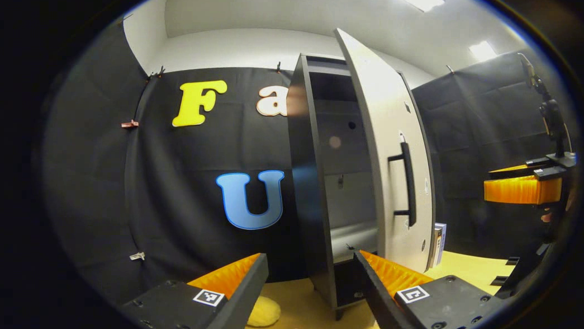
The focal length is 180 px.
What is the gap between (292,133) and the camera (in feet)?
2.146

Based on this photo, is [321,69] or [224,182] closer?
[321,69]

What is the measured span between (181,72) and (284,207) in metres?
1.125

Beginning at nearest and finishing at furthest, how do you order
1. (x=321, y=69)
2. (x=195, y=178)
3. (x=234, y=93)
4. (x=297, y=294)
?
(x=321, y=69) < (x=297, y=294) < (x=195, y=178) < (x=234, y=93)

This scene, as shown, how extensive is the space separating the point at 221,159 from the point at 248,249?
0.511 metres

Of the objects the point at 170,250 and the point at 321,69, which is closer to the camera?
the point at 321,69

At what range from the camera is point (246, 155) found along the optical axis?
2.800 ft

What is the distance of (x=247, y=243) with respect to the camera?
766 millimetres

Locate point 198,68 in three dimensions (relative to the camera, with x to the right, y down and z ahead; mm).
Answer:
(-625, -707, 892)

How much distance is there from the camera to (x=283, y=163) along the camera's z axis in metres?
0.896

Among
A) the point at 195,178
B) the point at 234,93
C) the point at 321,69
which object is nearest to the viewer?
the point at 321,69

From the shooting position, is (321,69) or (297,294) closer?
(321,69)

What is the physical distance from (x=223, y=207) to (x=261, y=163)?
304 mm

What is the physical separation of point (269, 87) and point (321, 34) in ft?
3.490

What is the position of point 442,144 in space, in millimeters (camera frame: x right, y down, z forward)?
(1094, -177, 958)

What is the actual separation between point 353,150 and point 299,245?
59.1cm

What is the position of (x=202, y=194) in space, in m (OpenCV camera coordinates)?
(-0.423, 0.158, 0.757)

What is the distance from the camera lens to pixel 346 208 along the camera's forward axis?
705 mm

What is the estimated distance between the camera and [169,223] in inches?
26.85

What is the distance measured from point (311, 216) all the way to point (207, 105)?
2.703 feet

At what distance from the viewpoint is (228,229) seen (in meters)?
0.757

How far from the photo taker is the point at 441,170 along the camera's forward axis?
975 mm

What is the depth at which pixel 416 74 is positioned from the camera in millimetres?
1610
